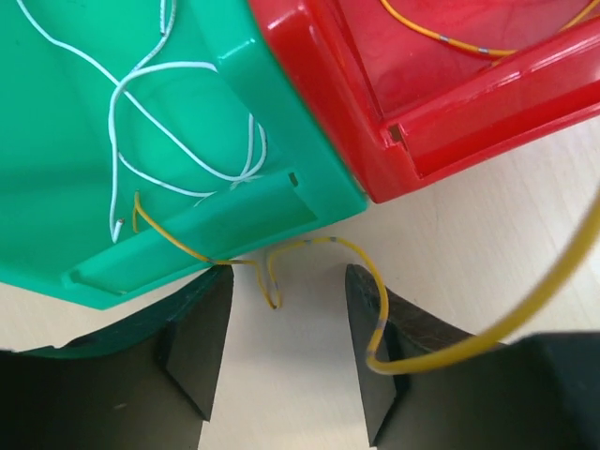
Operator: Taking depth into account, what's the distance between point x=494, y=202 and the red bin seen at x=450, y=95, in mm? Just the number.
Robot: 57
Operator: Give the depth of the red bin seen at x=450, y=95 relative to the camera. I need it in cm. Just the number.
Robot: 9.0
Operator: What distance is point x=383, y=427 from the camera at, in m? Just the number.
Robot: 0.082
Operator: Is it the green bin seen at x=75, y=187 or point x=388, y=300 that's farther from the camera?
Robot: green bin seen at x=75, y=187
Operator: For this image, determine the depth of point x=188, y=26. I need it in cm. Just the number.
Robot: 14.5
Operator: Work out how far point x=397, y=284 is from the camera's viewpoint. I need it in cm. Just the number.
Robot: 14.6
